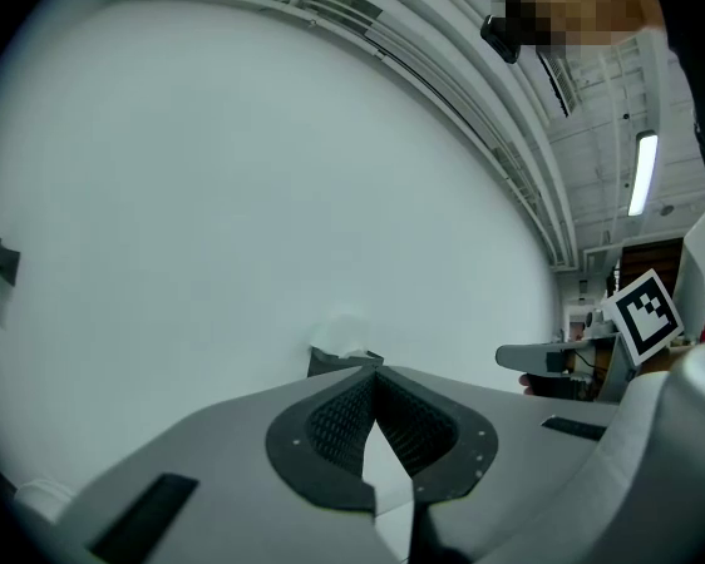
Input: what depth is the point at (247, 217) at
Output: 16.9 in
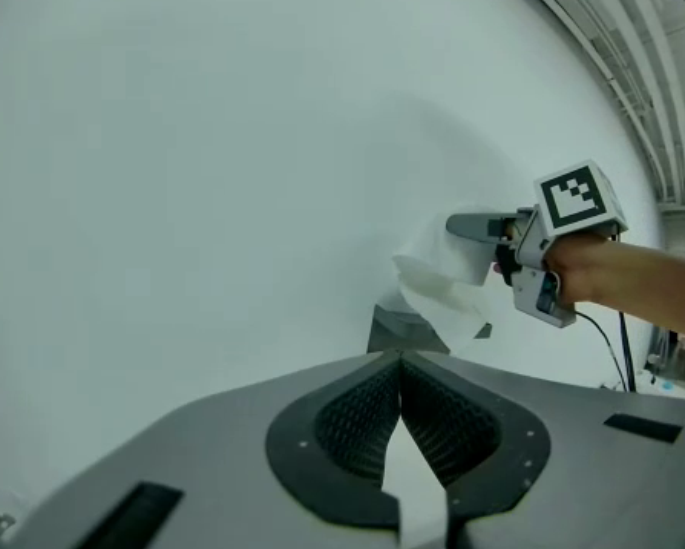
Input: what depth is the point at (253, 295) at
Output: 12.5 in
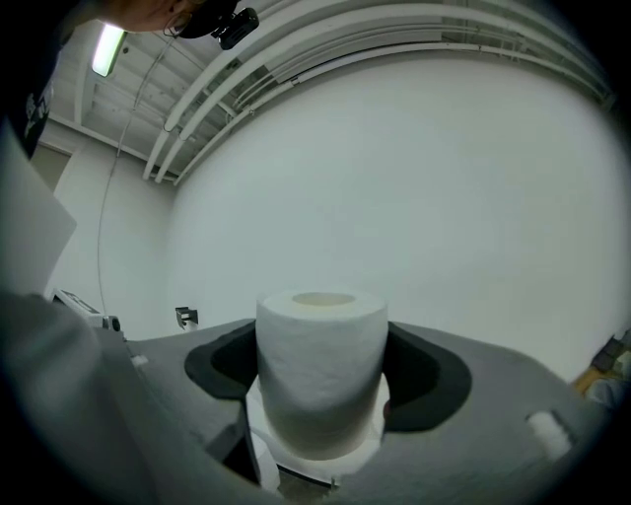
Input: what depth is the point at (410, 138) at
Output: 16.0 in
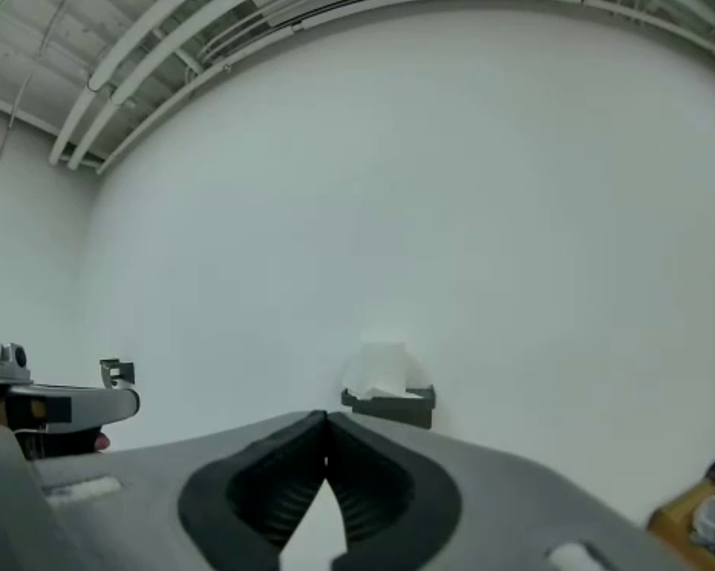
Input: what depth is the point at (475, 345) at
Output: 17.8 in
